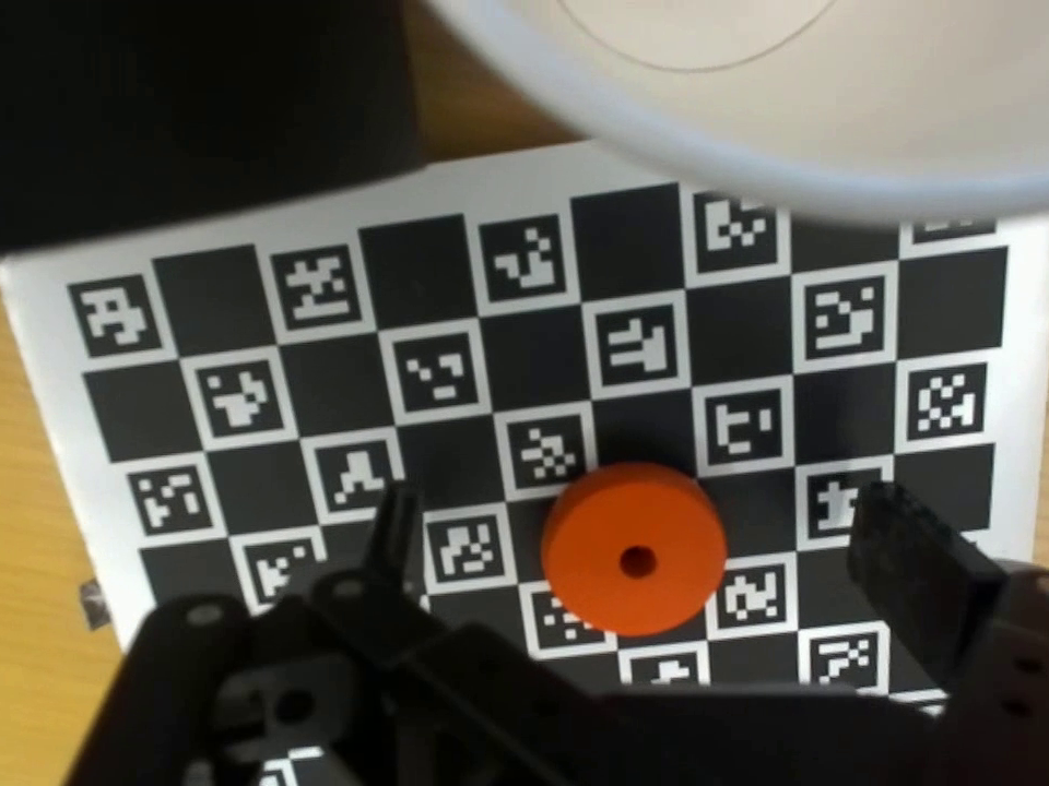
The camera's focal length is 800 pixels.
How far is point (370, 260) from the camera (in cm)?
15.2
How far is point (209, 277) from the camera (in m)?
0.154
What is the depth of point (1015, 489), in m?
0.165
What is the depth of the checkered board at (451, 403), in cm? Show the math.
True size ≈ 20.5 cm
Endpoints: (27, 365), (1040, 457)
Size in pixels = √((1040 - 27)² + (457 - 365)²) = 1017 px
Distance from the camera = focal length × true size / size in pixels = 800 × 20.5 / 1017 = 16.1 cm
